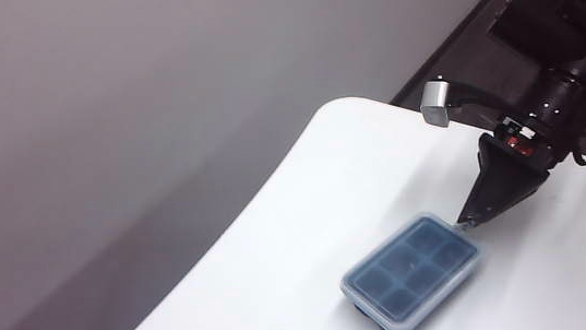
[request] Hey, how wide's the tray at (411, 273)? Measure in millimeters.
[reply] 67 mm.
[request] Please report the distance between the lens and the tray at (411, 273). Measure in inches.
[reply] 16.0 in.
